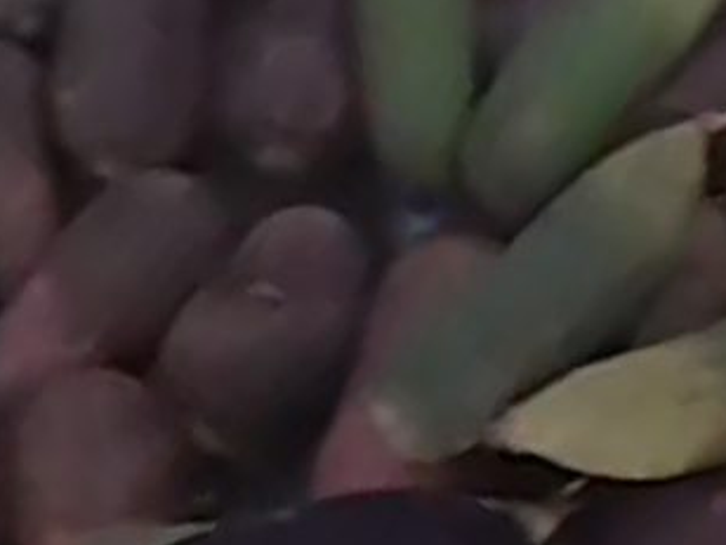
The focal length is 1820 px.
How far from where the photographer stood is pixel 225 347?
756 millimetres

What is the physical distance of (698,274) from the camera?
78.0cm

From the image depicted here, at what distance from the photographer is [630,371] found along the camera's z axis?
2.300ft

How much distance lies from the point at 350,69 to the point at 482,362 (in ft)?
0.60

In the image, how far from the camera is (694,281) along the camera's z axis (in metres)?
0.78

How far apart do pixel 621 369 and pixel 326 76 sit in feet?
0.65

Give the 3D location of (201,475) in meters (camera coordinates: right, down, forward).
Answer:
(-0.067, 0.084, 0.756)

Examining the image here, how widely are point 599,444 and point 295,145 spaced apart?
0.20 m

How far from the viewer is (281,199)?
80.1 cm

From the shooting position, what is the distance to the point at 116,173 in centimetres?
80.3

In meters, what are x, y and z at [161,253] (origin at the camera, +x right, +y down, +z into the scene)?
(-0.090, -0.008, 0.807)

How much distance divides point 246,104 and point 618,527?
0.24m

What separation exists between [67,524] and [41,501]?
16mm

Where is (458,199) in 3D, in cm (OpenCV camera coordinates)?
(4.2, -3.2, 80.0)

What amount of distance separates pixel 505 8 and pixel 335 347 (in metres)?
0.19

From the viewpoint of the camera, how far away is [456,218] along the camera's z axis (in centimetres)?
80.2

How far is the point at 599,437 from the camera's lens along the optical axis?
2.296 feet

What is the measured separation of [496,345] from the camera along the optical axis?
69.0 centimetres
